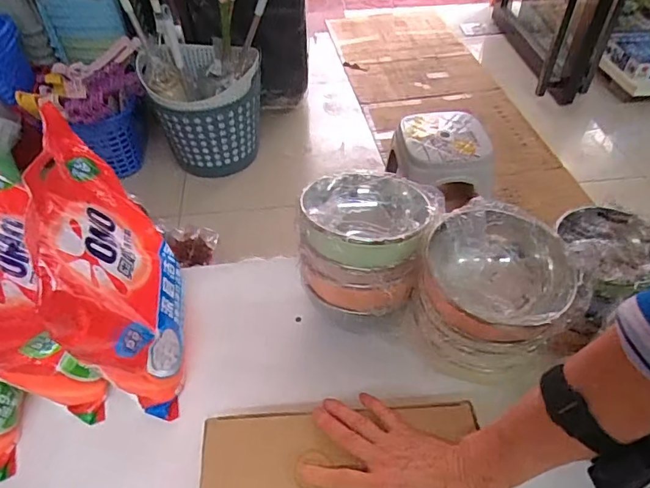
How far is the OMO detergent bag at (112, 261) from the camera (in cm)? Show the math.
Edge pixels: (46, 102), (171, 420)
Physical size ≈ 43.2 cm
Size in the image = √((171 - 46)² + (420 - 102)²) = 342 px
Focal length ≈ 480 px
Depth = focal length × physical size / size in the image = 480 × 43.2 / 342 = 60.6 cm
